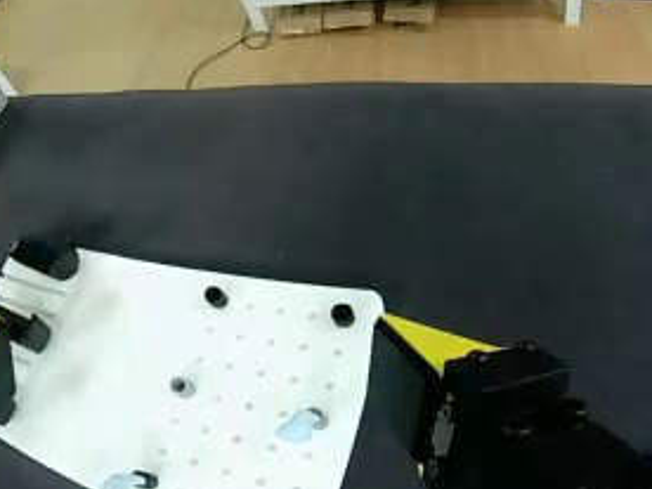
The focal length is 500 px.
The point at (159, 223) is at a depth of 35.8 cm.
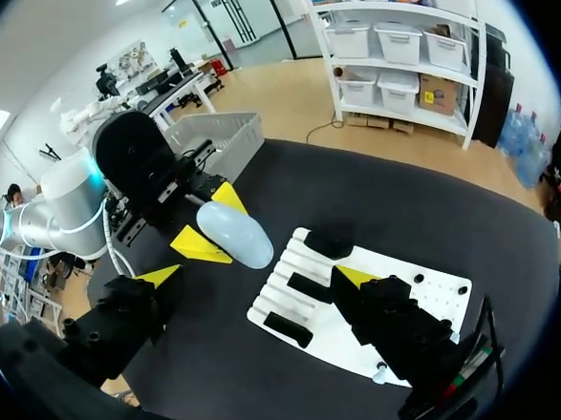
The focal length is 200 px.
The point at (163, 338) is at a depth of 26.5 cm.
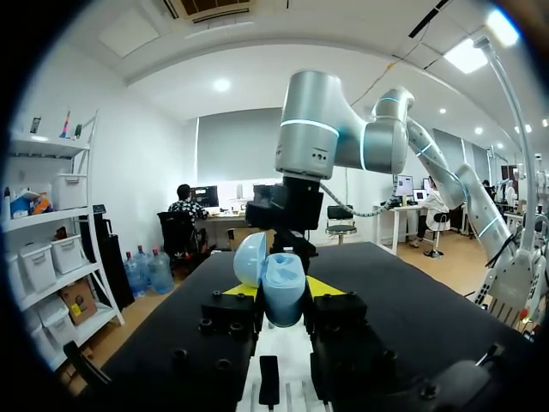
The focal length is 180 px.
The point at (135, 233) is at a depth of 165.1 cm.
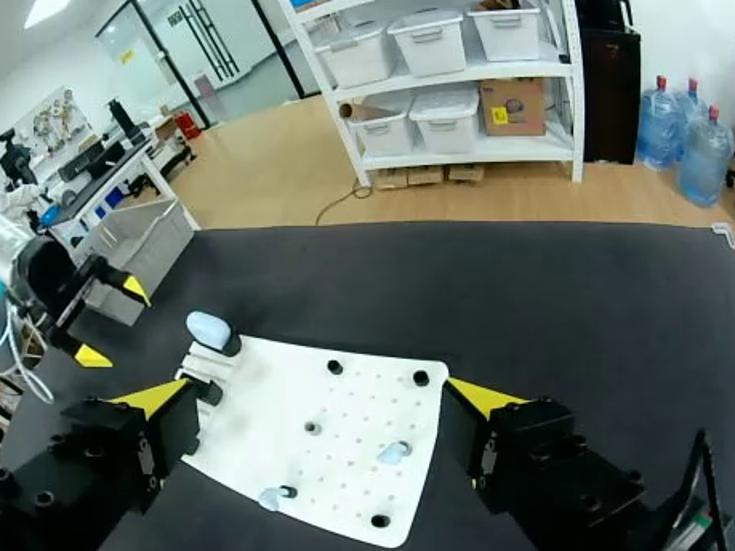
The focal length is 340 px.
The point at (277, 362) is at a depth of 32.4 cm.
